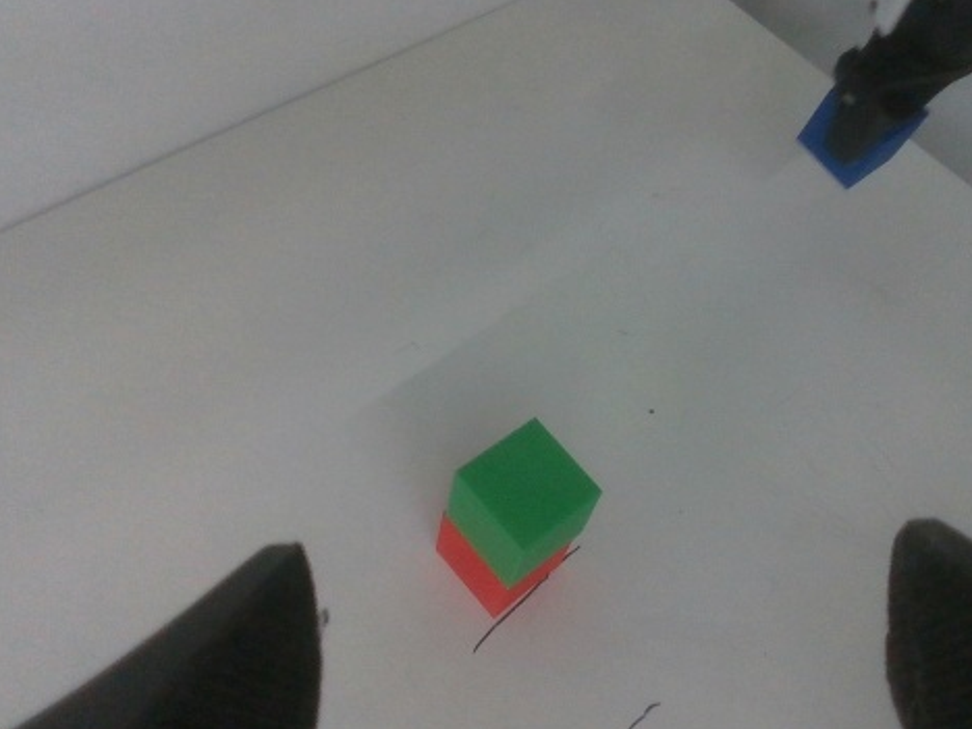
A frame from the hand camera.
the green cube located at 524,497 sideways correction ... 0.03 m left.
depth at the green cube located at 524,497 ... 0.44 m.
